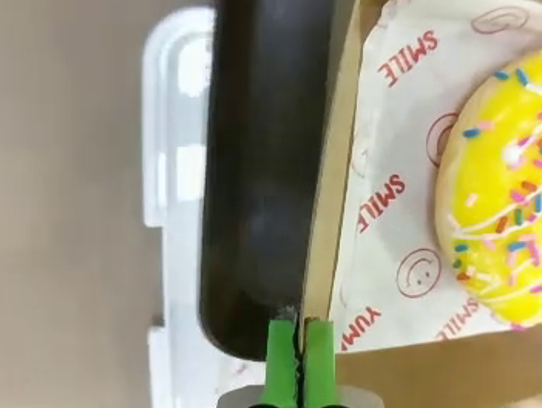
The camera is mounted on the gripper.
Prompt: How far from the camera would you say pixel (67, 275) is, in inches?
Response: 19.5 inches

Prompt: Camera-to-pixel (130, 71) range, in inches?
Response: 17.7 inches

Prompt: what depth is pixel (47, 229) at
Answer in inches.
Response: 19.0 inches

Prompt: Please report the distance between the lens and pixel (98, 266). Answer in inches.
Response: 19.5 inches

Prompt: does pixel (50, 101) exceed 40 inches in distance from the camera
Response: no

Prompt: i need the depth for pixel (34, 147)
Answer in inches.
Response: 18.1 inches

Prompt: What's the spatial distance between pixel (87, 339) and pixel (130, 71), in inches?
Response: 10.2 inches

